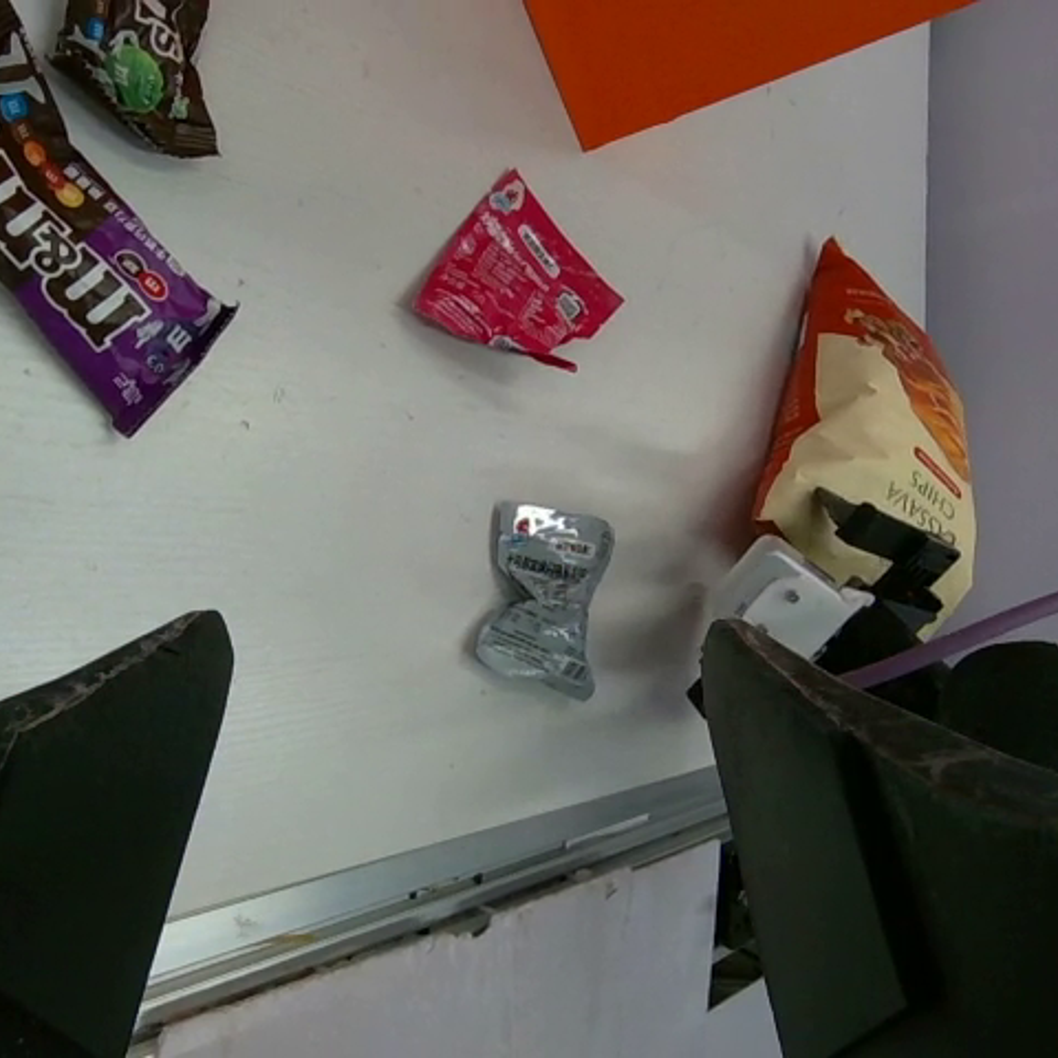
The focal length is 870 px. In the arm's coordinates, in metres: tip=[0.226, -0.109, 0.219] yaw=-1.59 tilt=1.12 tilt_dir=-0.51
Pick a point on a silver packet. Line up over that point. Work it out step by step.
Silver packet: pixel (547, 596)
Going straight down, the gripper lands at: (66, 597)
Offset right in the image ≈ 0.219 m
Offset up in the image ≈ -0.004 m
Image right, in the arm's axes = (cos(yaw), sin(yaw)) = (cos(-1.59), sin(-1.59)) = (-0.019, -1.000)
Image up, in the arm's axes = (-sin(yaw), cos(yaw)) = (1.000, -0.019)
Move = offset right × image right + offset up × image up = 0.219 × (-0.019, -1.000) + (-0.004) × (1.000, -0.019) = (-0.008, -0.219) m
Goal = tip + move = (0.226, -0.109) + (-0.008, -0.219) = (0.218, -0.328) m
Length of the move = √((-0.008)² + (-0.219)²) = 0.219 m
Lined up already (within 0.02 m)? 0.219 ≥ 0.02, so no
